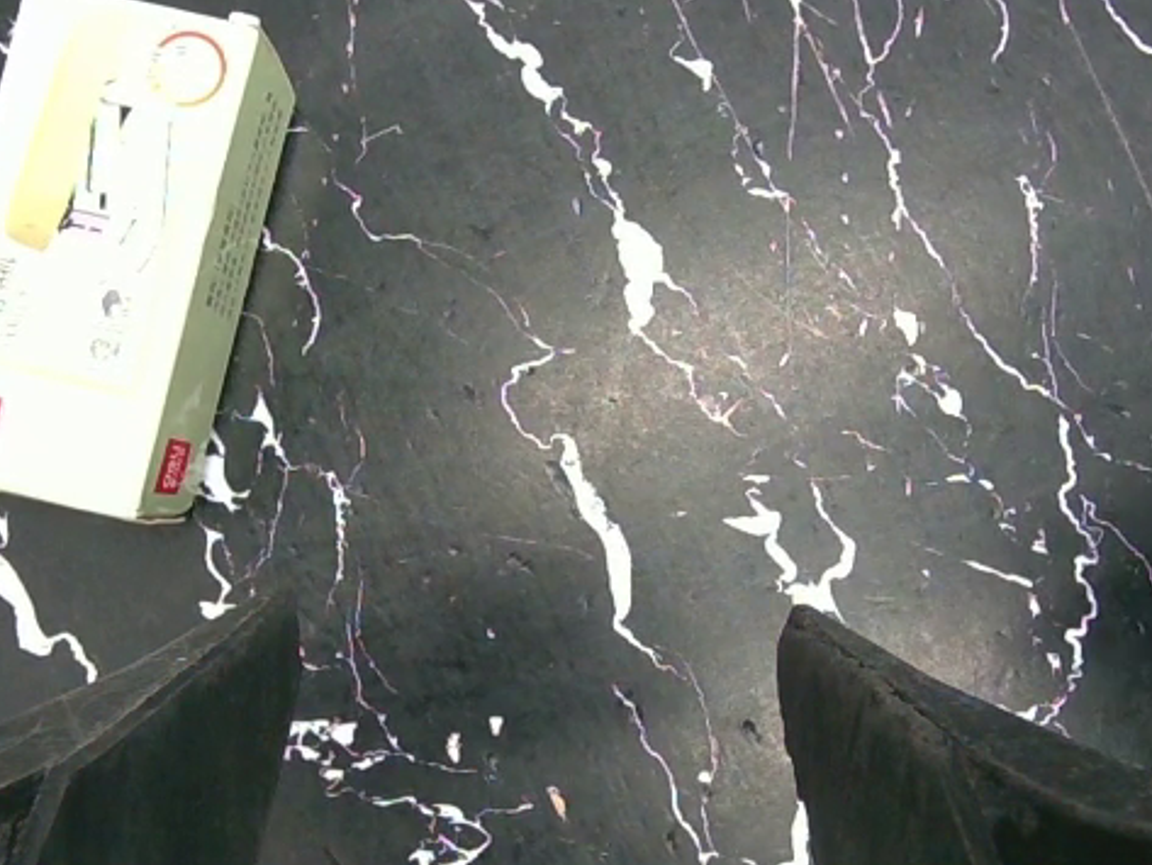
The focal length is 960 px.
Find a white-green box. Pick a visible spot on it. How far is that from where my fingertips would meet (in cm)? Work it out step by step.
Where the fingertips would meet: pixel (525, 620), depth ≈ 14.9 cm
White-green box: pixel (105, 249), depth ≈ 20.5 cm
Ahead = object depth - fingertip depth = 20.5 - 14.9 = 5.6 cm
Right of the fingertips ≈ -9.1 cm
Down from the fingertips ≈ -7.3 cm
Total distance = √(ahead² + right² + down²) = √(5.6² + (-9.1)² + (-7.3)²) = 12.9 cm
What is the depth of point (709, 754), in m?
0.24
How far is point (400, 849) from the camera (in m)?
0.24
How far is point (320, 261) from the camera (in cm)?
24.0
